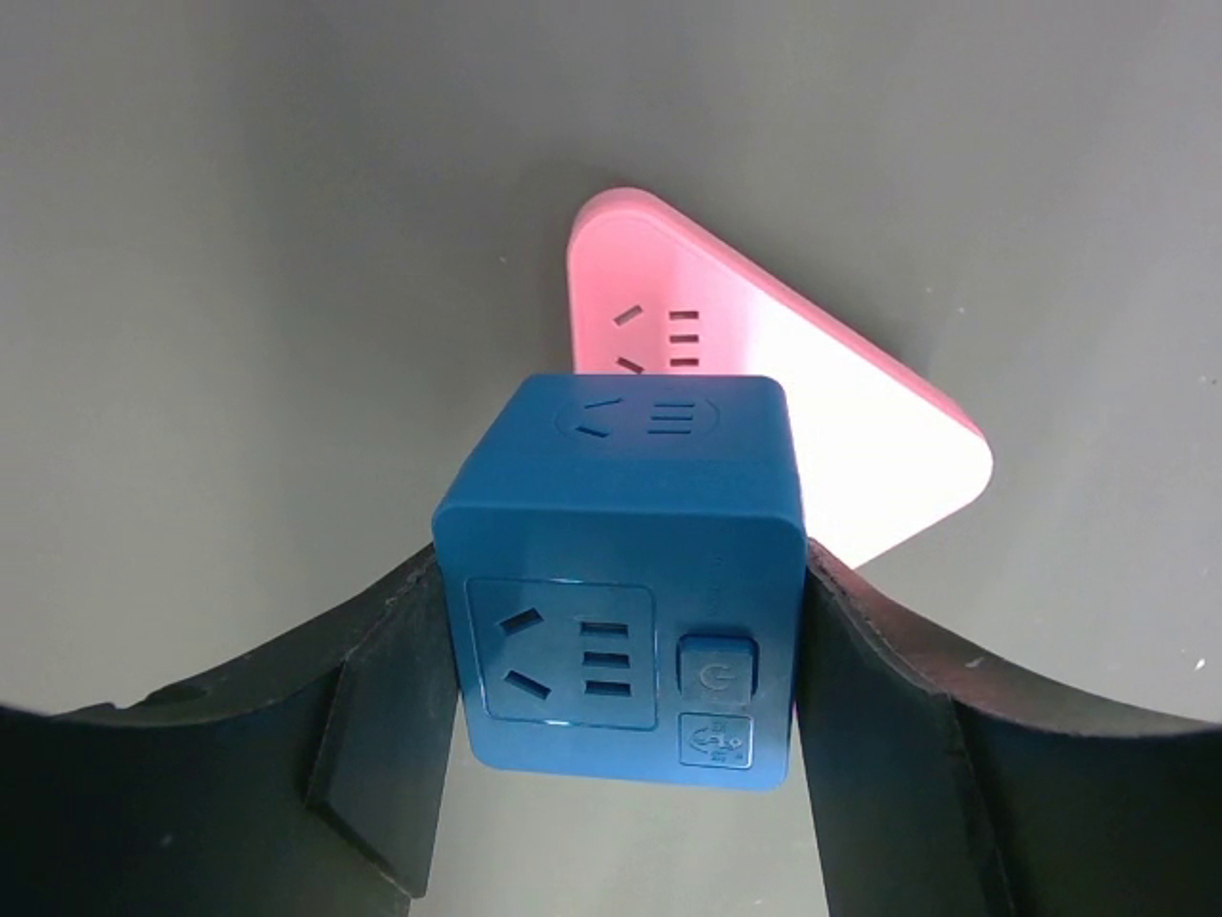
Measured across, the blue socket cube comes to 0.056 metres.
The z-distance from the camera to the pink socket block is 0.187 metres.
The distance between the camera and the blue socket cube comes out to 0.111 metres.
Straight-line distance, the blue socket cube at (617, 526) to the pink socket block at (663, 300): 0.091 metres.
